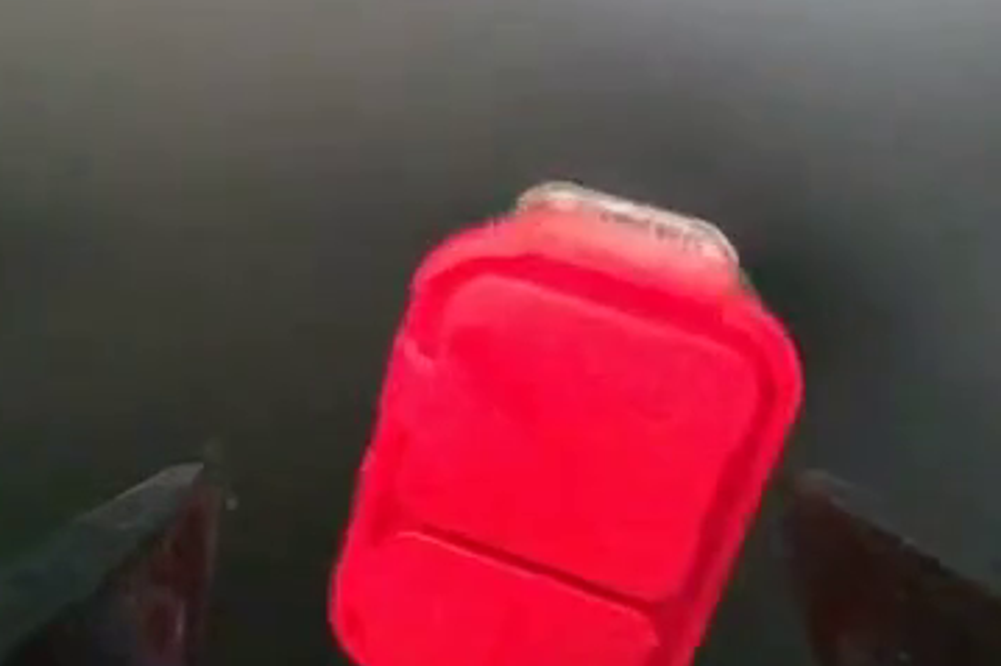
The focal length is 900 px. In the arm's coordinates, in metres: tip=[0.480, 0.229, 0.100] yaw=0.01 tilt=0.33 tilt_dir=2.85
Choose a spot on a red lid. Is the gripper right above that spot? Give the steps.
Red lid: pixel (572, 500)
Spot straight below the gripper: (518, 485)
Offset right in the image ~ 0.007 m
Offset up in the image ~ -0.001 m
Image right, in the arm's axes = (cos(yaw), sin(yaw)) = (cos(0.01), sin(0.01)) = (1.000, 0.010)
Image up, in the arm's axes = (-sin(yaw), cos(yaw)) = (-0.010, 1.000)
Move = offset right * image right + offset up * image up = 0.007 * (1.000, 0.010) + (-0.001) * (-0.010, 1.000) = (0.007, -0.001) m
Target = tip + move = (0.480, 0.229) + (0.007, -0.001) = (0.487, 0.228) m
Distance to move = sqrt(0.007**2 + (-0.001)**2) = 0.007 m
Lined up (within 0.02 m)? 0.007 < 0.02, so yes
